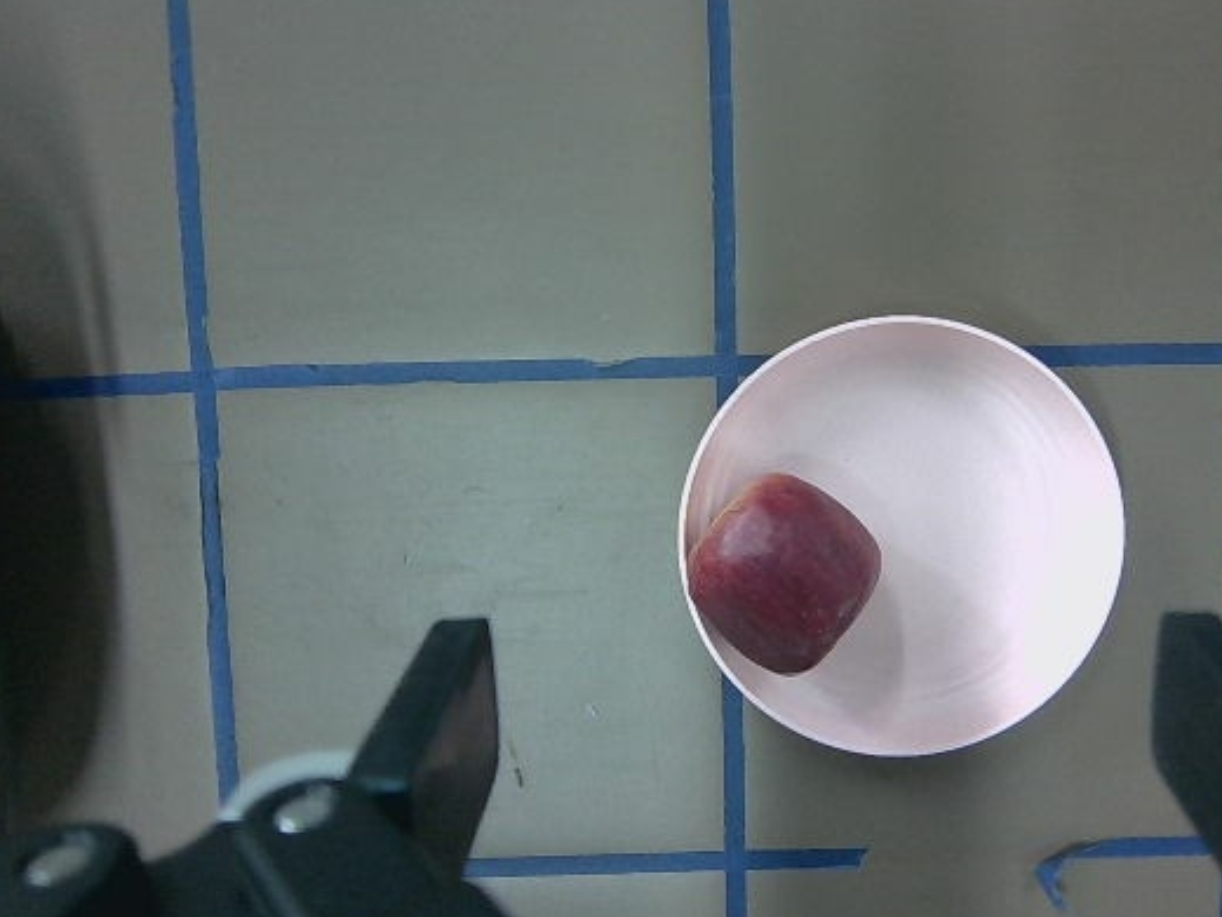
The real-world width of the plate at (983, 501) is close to 0.20 m.
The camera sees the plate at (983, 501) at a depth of 0.51 m.
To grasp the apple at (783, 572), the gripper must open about 0.07 m.
